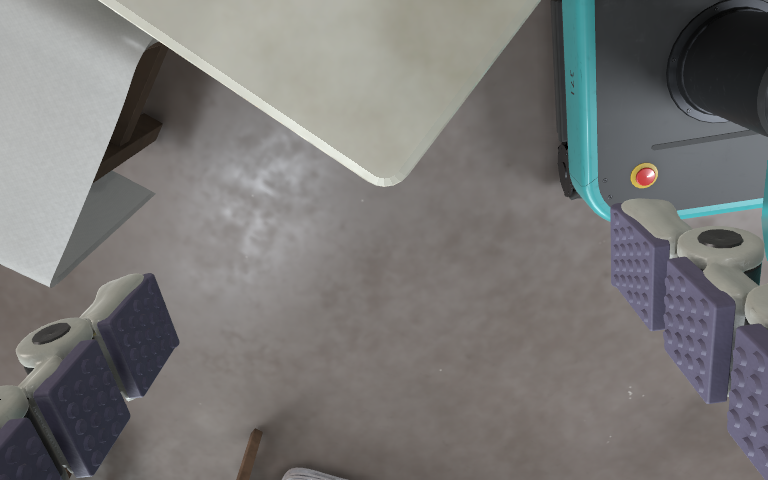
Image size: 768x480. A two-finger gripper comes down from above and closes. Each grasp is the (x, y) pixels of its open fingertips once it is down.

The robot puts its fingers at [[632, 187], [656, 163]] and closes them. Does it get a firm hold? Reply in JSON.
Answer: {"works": true}

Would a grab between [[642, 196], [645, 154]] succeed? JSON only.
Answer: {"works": true}

